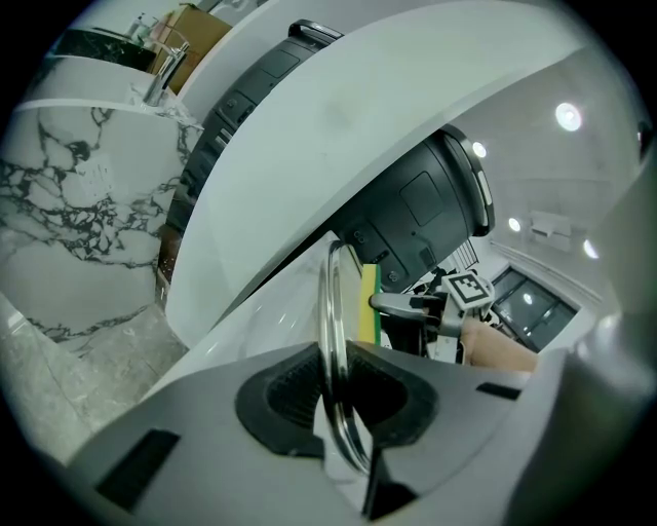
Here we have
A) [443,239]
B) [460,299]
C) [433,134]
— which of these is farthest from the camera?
[443,239]

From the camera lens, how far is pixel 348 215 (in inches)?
19.94

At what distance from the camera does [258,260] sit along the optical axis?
0.909 ft

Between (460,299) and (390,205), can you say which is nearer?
(460,299)

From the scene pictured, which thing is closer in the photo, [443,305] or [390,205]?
[443,305]

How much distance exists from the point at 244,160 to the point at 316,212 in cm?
15.9

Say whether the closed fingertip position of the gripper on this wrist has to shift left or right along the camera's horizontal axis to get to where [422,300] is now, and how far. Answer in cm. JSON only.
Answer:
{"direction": "right", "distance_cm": 12.8}

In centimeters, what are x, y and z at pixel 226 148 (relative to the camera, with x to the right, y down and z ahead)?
(-18.8, -20.7, 21.4)

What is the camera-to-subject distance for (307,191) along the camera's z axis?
8.58 inches

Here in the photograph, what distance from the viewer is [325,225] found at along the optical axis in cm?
53.1

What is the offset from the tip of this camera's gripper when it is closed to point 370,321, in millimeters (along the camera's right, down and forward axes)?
(55, 38, 110)

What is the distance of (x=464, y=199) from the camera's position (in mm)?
430

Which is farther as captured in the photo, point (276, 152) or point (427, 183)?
point (427, 183)

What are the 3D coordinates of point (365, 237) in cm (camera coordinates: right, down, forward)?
(13.0, -8.2, 52.8)

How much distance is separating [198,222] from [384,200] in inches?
20.65

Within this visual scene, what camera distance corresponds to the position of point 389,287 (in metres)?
0.633

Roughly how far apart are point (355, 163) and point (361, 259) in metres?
0.406

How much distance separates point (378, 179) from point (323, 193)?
33.5 cm

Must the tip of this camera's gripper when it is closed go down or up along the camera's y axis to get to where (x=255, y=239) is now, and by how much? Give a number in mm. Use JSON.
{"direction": "up", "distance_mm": 92}

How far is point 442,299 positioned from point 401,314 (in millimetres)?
67

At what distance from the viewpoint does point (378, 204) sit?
0.480 m

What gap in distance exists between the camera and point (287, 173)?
0.701ft

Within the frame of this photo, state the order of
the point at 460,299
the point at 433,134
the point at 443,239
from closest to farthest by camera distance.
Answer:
the point at 460,299 < the point at 433,134 < the point at 443,239

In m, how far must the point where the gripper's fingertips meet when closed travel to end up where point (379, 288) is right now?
0.163

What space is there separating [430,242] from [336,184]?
1.635 feet

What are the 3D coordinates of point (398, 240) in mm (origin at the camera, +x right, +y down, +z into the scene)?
(254, -73, 527)

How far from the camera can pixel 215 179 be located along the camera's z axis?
0.784 ft
